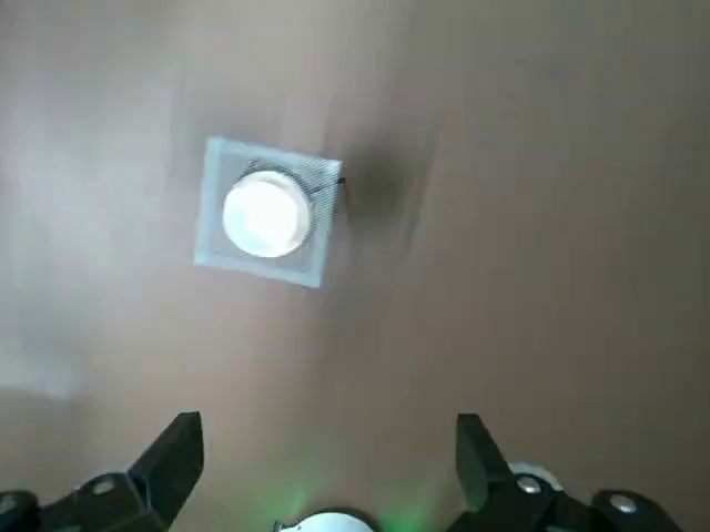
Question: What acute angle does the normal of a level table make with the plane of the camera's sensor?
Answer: approx. 75 deg

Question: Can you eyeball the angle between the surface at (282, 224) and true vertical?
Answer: approx. 87 deg

